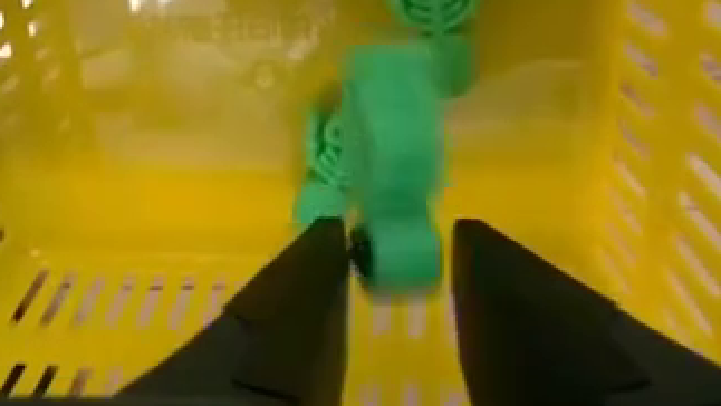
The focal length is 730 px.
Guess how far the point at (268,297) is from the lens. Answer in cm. I'd say 7.8 cm.
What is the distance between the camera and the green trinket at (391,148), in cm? Close to 9.4 cm.
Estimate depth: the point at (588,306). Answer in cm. 7.8 cm, roughly.
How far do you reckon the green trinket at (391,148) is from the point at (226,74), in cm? 5.2 cm or so.
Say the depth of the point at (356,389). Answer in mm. Depth: 132 mm.
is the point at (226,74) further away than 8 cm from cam yes
